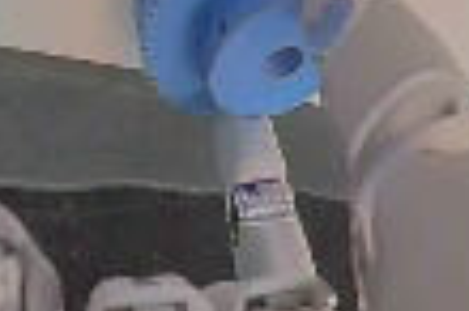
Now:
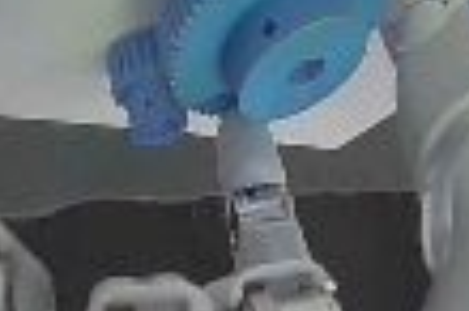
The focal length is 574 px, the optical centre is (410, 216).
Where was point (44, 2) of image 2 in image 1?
out of view
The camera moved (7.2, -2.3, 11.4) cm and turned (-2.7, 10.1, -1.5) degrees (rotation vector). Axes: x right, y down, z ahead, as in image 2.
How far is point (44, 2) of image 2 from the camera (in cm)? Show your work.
Same point in image 1: out of view, so can't triangulate
Estimated depth ≈ 11.3 cm
